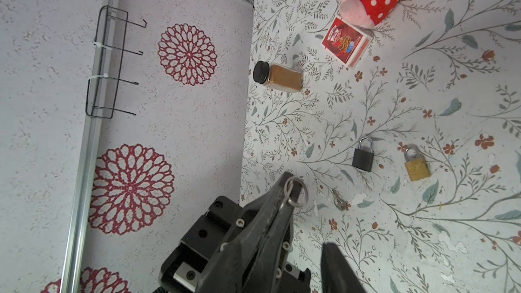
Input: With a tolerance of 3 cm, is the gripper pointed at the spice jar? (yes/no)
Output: No.
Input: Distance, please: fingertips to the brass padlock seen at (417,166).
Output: 28.2 cm.
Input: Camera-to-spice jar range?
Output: 49.1 cm.
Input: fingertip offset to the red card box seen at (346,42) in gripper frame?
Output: 12.0 cm to the right, 1.7 cm up, 36.9 cm forward.
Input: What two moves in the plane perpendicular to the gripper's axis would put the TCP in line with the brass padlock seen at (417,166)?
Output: 18.3 cm to the right, 10.2 cm down.
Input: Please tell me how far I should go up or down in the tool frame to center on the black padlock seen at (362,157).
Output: 12.9 cm down.
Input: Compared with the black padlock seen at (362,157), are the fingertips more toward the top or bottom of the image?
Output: Bottom.
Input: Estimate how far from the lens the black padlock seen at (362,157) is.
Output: 37.7 cm.
